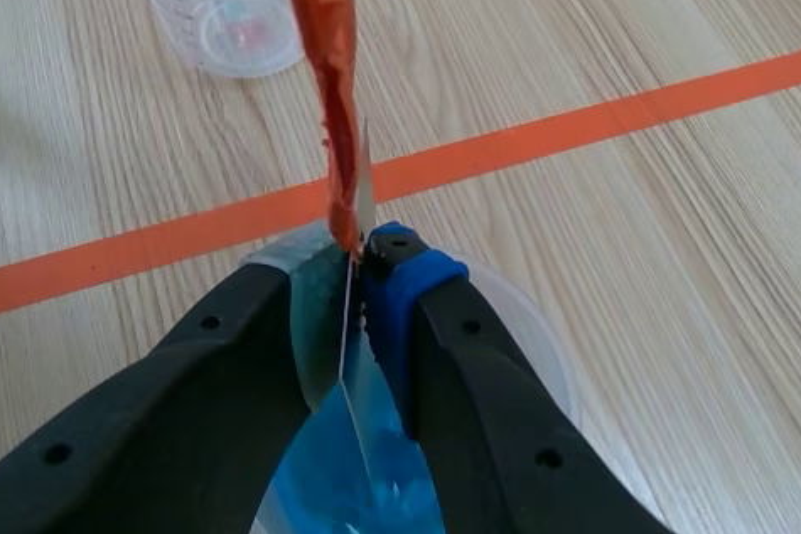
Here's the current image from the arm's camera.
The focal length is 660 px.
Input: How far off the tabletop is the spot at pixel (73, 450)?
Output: 193 mm
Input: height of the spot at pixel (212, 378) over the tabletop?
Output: 182 mm
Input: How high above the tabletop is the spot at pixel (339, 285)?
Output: 156 mm
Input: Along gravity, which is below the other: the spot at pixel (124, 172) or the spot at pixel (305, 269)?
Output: the spot at pixel (124, 172)
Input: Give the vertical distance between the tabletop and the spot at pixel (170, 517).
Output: 182 mm
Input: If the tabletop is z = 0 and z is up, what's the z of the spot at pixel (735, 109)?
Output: 0 mm
